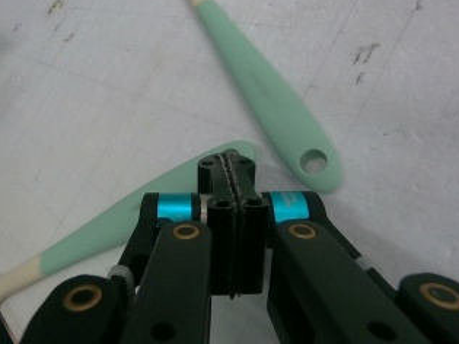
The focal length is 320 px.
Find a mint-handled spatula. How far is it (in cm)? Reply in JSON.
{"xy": [292, 129], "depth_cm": 10.6}
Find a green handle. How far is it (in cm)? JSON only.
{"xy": [105, 231], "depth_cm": 12.7}
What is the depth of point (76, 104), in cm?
18.1
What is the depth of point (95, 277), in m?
0.058
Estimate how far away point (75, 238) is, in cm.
14.2
